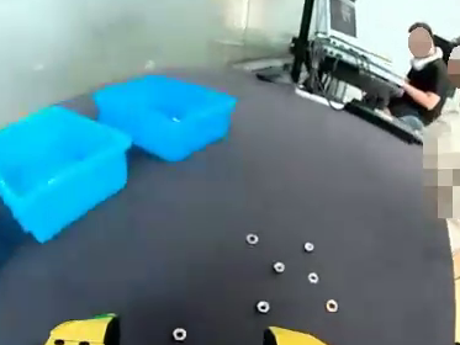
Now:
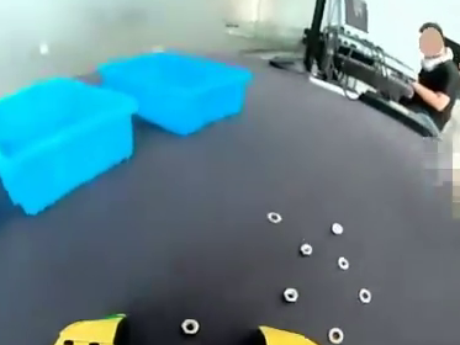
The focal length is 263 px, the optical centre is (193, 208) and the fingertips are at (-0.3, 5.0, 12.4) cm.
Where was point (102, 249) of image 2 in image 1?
[105, 271]
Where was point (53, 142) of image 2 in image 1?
[55, 181]
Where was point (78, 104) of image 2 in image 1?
[74, 138]
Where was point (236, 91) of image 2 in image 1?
[221, 117]
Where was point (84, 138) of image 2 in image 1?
[83, 175]
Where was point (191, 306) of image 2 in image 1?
[179, 317]
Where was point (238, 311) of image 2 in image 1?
[219, 321]
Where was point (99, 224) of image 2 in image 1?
[101, 250]
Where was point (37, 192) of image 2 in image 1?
[45, 223]
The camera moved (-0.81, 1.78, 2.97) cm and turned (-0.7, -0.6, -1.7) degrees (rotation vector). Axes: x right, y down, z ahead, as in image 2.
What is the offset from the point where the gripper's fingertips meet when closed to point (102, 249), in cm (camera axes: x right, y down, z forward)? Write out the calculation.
In image 1: (105, 271)
Lens distortion: too large to triangulate
Depth by eye ≈ 15.5 cm
Right of the camera ≈ -5.6 cm
Down from the camera ≈ 2.5 cm
From the fingertips = (right, down, depth) − fingertips = (-5.6, 2.5, 15.5) − (-0.3, 5.0, 12.4) = (-5.3, -2.5, 3.1) cm
Between the fingers? no
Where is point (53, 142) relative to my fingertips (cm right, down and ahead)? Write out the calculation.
In image 1: (55, 181)
Lens distortion: too large to triangulate
Depth by eye ≈ 15.1 cm
Right of the camera ≈ -9.2 cm
Down from the camera ≈ -4.4 cm
From the fingertips = (right, down, depth) − fingertips = (-9.2, -4.4, 15.1) − (-0.3, 5.0, 12.4) = (-8.9, -9.4, 2.7) cm
Between the fingers? no
